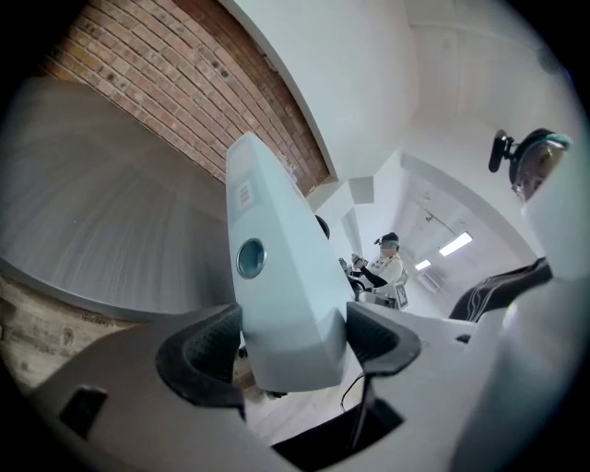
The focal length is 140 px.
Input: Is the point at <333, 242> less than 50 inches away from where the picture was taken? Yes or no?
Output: No.
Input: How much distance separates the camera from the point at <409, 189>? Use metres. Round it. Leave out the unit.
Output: 2.35
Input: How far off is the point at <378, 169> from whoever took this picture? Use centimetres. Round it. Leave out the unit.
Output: 99
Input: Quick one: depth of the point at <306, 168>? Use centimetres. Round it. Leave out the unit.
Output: 106
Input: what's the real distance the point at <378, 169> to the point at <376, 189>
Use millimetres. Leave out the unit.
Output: 222
